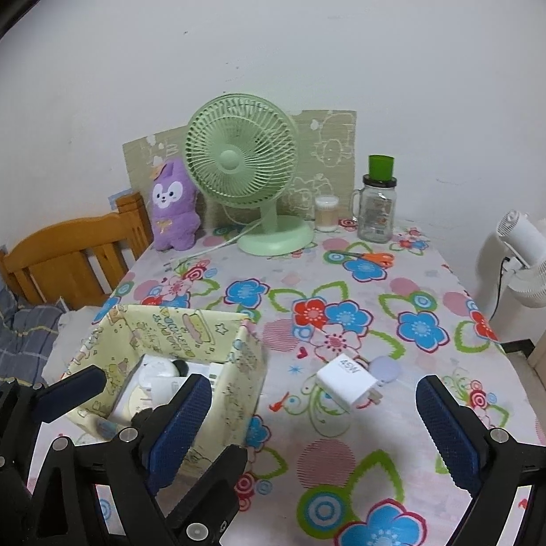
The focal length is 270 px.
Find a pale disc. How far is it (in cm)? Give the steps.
Position in the image: (385, 370)
Endpoints: (375, 357), (394, 381)
Size in pixels = √((394 − 375)² + (381 − 357)²) = 31 px
Real size ≈ 3.7 cm
Distance = focal length × real size ÷ size in pixels = 270 × 3.7 ÷ 31 = 32.2 cm
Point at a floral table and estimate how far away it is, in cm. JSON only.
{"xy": [404, 442], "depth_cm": 24.8}
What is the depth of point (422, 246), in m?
0.558
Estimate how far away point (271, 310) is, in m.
0.415
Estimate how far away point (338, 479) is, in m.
0.223
